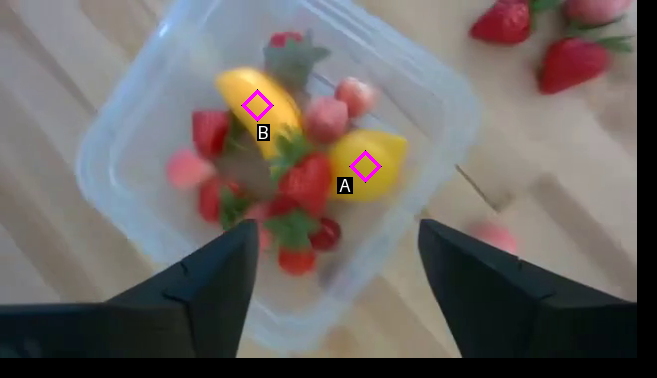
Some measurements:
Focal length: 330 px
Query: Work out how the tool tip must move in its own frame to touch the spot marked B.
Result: 49 mm to the left, then 27 mm up, then 113 mm forward
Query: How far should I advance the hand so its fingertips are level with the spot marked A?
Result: ~87 mm
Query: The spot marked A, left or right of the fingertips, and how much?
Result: 18 mm to the right
